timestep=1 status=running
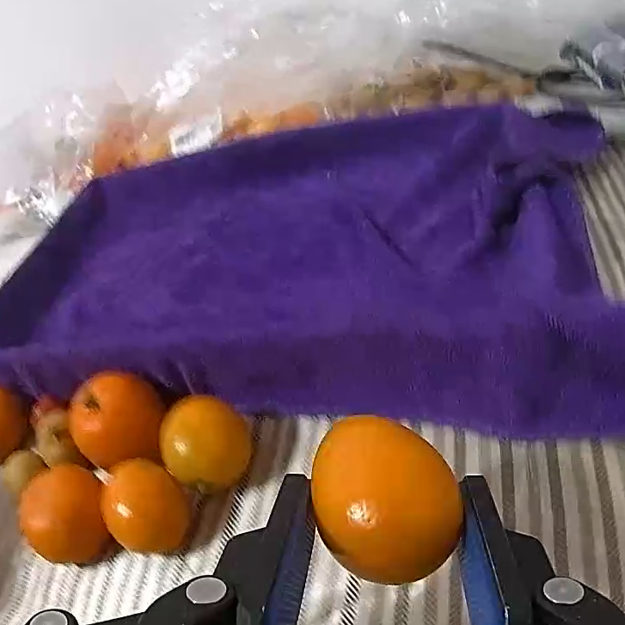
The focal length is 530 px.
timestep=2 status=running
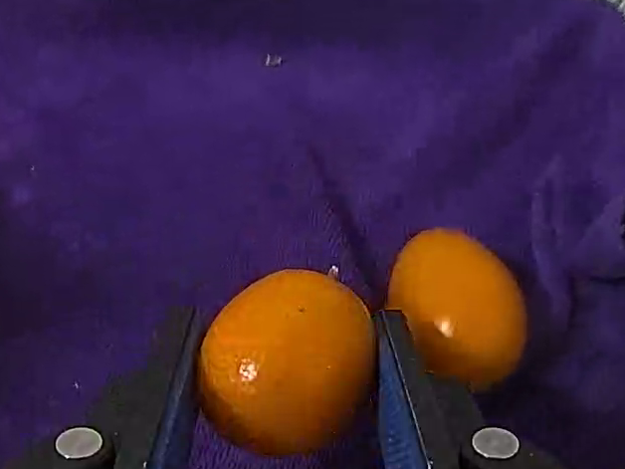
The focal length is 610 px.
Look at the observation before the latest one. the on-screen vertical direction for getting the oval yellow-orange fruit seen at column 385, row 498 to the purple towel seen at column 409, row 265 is up
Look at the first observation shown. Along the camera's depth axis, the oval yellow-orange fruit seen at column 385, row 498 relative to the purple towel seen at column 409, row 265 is closer.
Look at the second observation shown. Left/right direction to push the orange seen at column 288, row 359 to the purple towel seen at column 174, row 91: left.
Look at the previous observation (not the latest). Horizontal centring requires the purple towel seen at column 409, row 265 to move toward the left.
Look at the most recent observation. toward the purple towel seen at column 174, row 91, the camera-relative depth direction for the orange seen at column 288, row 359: farther
